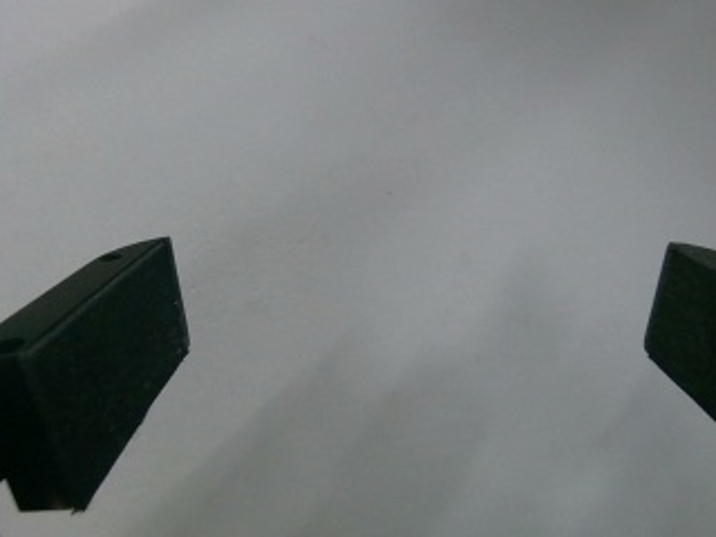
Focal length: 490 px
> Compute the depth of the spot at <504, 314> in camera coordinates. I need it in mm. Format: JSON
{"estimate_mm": 142}
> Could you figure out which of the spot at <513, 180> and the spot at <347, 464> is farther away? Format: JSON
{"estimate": "spot at <513, 180>"}
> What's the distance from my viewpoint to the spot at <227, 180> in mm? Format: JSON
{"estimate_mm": 174}
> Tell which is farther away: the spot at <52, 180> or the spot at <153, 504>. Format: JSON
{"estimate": "spot at <52, 180>"}
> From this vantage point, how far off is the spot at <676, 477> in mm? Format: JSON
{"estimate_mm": 118}
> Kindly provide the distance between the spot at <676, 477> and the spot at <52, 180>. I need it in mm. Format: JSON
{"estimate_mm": 217}
